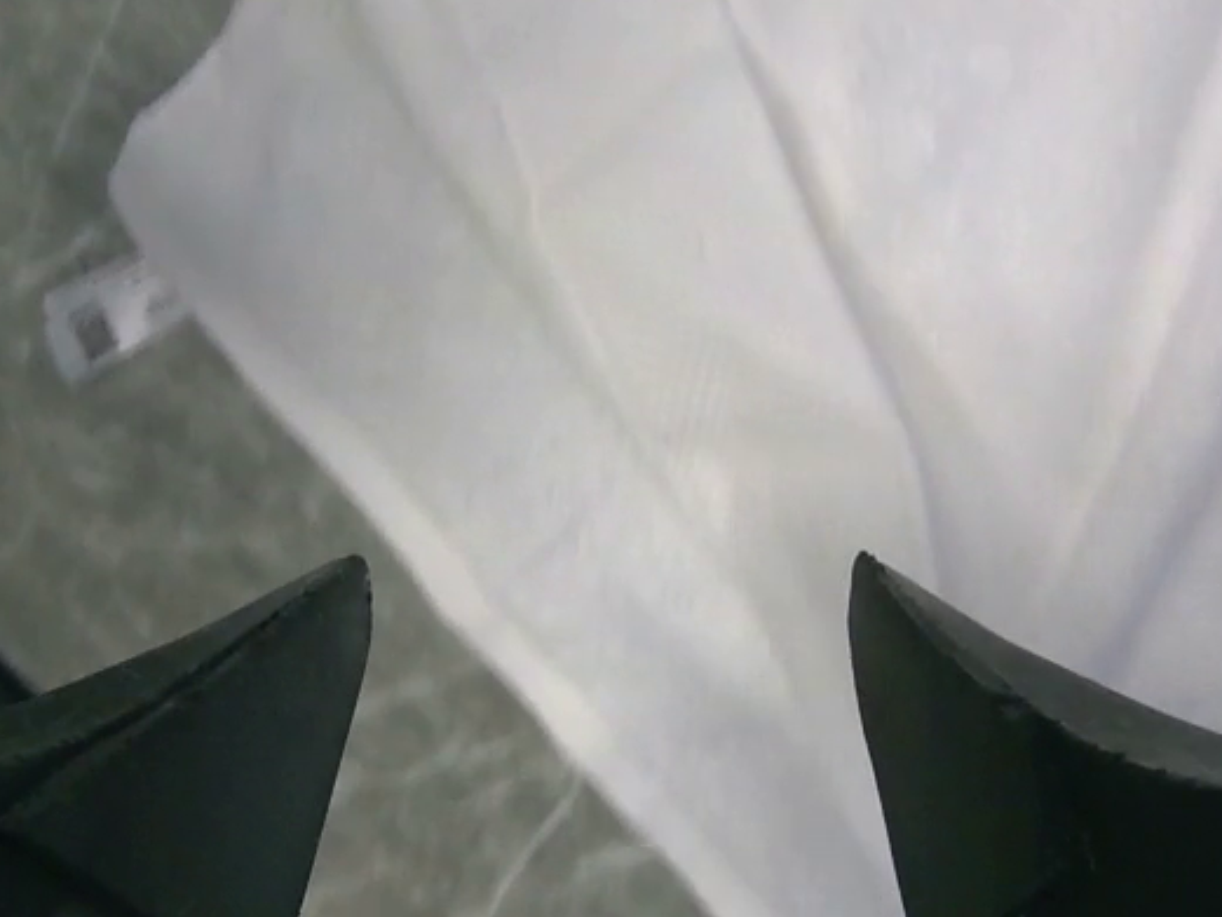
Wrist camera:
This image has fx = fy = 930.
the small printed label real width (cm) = 3.4
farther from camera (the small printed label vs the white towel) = small printed label
